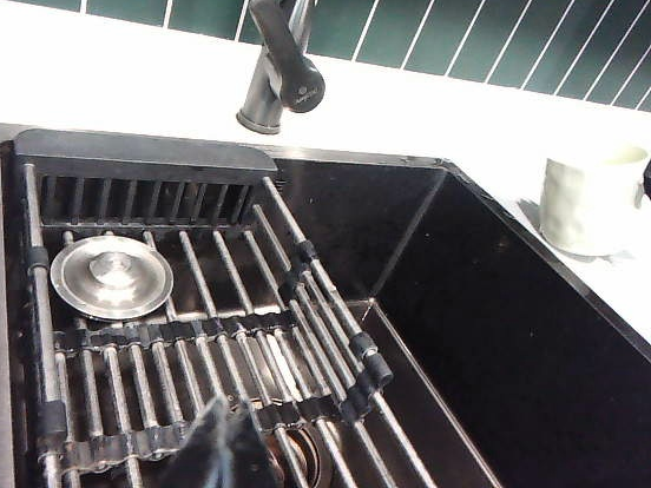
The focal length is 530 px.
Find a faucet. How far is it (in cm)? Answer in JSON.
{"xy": [288, 81], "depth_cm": 45.4}
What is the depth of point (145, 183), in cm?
43.7
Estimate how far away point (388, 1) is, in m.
0.62
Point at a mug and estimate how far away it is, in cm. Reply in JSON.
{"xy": [592, 196], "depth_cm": 51.5}
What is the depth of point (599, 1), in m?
0.75
